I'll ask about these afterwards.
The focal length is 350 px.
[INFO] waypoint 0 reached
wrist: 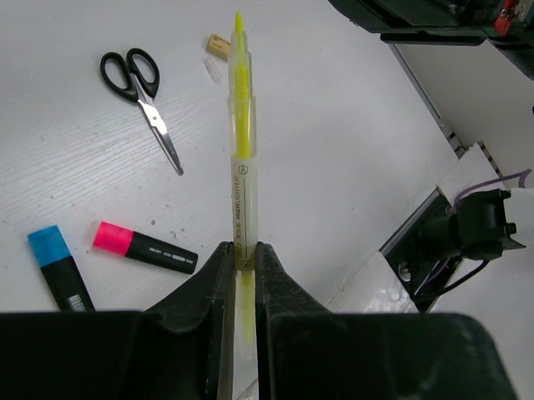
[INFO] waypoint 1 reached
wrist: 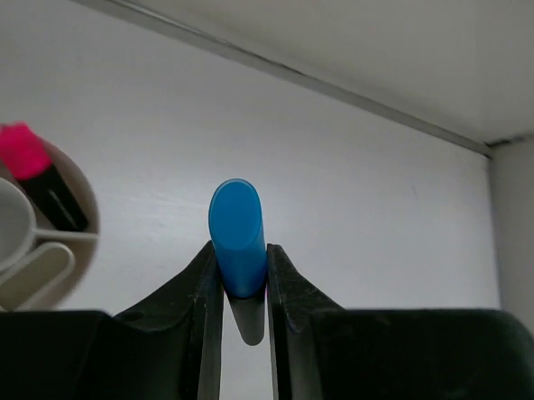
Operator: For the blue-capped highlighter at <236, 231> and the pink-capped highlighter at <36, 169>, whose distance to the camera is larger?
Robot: the pink-capped highlighter
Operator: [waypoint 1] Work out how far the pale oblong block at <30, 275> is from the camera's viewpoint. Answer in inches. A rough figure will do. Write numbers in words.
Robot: ten inches
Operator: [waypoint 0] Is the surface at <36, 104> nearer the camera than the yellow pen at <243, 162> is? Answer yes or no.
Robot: no
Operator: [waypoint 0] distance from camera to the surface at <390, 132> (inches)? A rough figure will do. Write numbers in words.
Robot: twenty-four inches
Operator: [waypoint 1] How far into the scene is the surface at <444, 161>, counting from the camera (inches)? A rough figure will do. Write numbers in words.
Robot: twenty-seven inches
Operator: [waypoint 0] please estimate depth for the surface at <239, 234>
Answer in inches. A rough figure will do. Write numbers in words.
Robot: five inches
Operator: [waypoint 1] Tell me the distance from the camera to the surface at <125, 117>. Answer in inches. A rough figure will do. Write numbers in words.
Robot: fifteen inches
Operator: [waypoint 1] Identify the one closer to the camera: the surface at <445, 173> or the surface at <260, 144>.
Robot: the surface at <260, 144>
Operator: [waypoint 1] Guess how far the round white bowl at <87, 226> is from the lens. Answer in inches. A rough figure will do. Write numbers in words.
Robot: eleven inches
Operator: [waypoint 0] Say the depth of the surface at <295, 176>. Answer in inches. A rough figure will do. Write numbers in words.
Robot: nineteen inches
